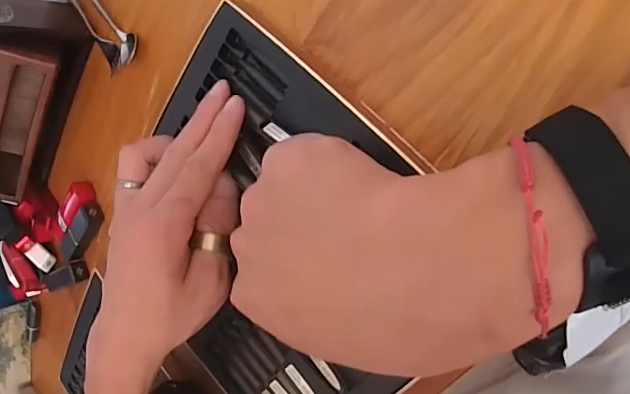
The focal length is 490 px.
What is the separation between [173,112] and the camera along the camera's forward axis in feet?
1.076

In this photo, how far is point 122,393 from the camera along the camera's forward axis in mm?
278

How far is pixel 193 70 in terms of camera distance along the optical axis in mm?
312

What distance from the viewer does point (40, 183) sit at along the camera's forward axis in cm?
47.9

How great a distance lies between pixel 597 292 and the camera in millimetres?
128

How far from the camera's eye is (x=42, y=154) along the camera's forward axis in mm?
469

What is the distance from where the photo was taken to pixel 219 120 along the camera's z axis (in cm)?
28.3

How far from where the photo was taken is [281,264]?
0.595ft

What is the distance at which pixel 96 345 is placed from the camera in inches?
11.37
